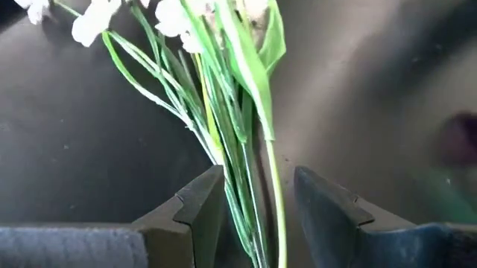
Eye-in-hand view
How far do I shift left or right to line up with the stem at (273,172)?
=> The sideways correction needed to align the end effector with the stem at (273,172) is 10 mm right.
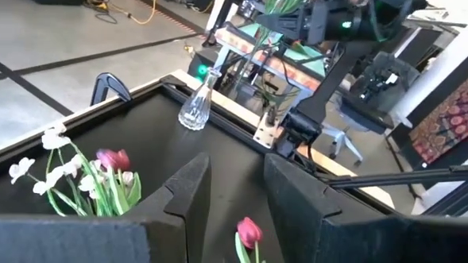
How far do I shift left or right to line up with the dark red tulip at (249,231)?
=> The sideways correction needed to align the end effector with the dark red tulip at (249,231) is 41 mm right.
